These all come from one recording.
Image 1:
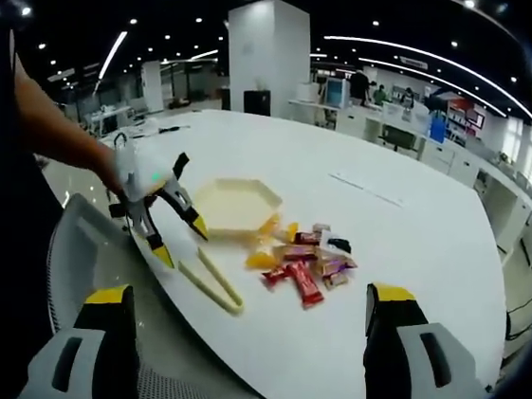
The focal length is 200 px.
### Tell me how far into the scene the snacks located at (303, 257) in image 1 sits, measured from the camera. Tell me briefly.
Estimated at 34.0 cm.

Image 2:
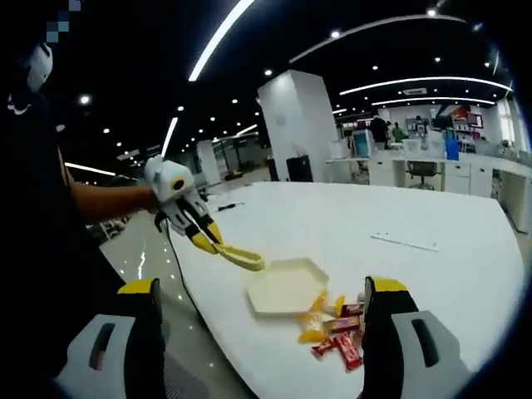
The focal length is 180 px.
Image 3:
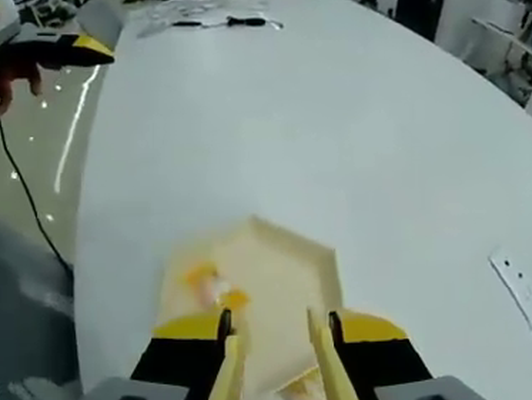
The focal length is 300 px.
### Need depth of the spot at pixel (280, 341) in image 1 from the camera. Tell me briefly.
22.5 cm from the camera.

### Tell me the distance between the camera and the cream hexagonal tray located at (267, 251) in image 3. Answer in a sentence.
It's 38.0 cm away.

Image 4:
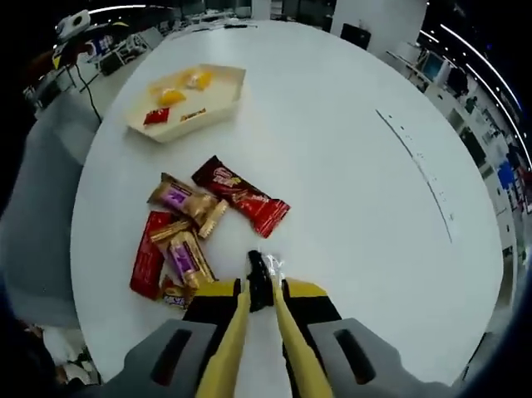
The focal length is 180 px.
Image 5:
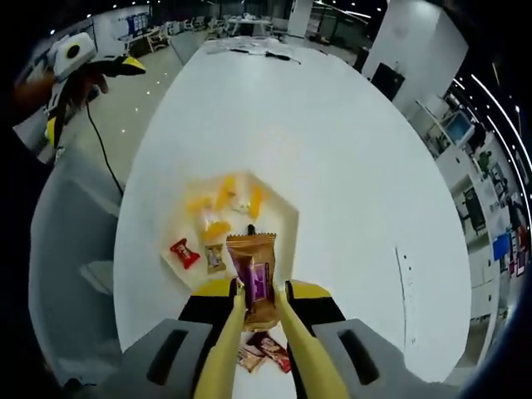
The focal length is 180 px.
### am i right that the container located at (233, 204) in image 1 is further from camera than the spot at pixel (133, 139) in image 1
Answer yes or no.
No

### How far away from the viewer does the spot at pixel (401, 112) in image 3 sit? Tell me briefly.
60.6 cm from the camera.

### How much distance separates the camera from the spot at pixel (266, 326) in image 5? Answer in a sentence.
It's about 11.1 cm away.

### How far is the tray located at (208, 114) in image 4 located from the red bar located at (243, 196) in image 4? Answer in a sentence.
That's roughly 11.6 cm.

